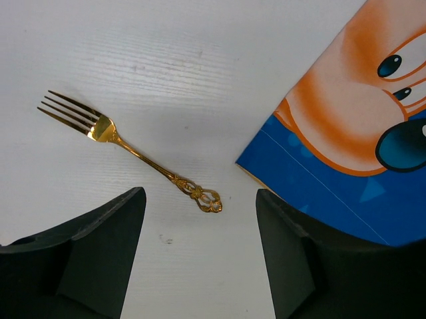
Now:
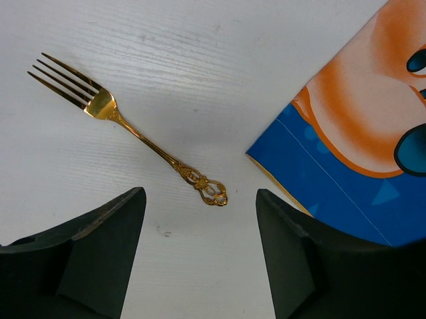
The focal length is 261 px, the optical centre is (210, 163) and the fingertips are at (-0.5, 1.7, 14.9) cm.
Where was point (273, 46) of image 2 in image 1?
[252, 65]
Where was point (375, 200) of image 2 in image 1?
[362, 197]
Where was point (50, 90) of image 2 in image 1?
[57, 120]
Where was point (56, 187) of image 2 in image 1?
[67, 205]
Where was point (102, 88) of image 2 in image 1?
[102, 114]
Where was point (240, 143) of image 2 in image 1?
[229, 154]
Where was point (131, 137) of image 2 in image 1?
[130, 156]
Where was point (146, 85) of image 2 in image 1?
[140, 109]
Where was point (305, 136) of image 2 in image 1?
[289, 143]
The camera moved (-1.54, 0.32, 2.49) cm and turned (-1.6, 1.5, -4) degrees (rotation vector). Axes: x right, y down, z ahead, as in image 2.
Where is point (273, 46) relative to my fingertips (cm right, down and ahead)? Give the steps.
Match in image 1: (252, 65)
Lens distortion: small
Corrected for the turn = (252, 65) rotated by (1.6, -1.5, 4) degrees = (252, 60)
Parallax in x = 252 - 273 = -21 px
Pixels from centre = 252 - 210 = 42 px
Depth = (focal length · move right - pixels from centre · move ahead) / parallax = (261 · (-1.54) - 42 · 2.49) / (-21) = (-401.94 - 104.58) / (-21) = -506.52 / (-21) = 24.1 cm
Right of the camera = (x - centre x) · depth / focal length = (273 - 210) · 24.1 / 261 = 5.8 cm
Down from the camera = (y - centre y) · depth / focal length = (46 - 163) · 24.1 / 261 = -10.8 cm
Offset = (right, down, depth) - fingertips = (5.8, -10.8, 24.1) - (-0.5, 1.7, 14.9) = (6.3, -12.5, 9.2) cm
Between the fingers? no
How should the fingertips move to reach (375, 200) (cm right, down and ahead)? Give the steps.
Match in image 1: (362, 197)
Lens distortion: small
Corrected for the turn = (362, 197) rotated by (1.6, -1.5, 4) degrees = (350, 199)
Parallax in x = 350 - 375 = -25 px
Pixels from centre = 350 - 210 = 140 px
Depth = (focal length · move right - pixels from centre · move ahead) / parallax = (261 · (-1.54) - 140 · 2.49) / (-25) = (-401.94 - 348.6) / (-25) = -750.54 / (-25) = 30.0 cm
Right of the camera ≈ 19.2 cm
Down from the camera ≈ 4.3 cm
Offset = (right, down, depth) - fingertips = (19.2, 4.3, 30.0) - (-0.5, 1.7, 14.9) = (19.7, 2.6, 15.1) cm
Between the fingers? no
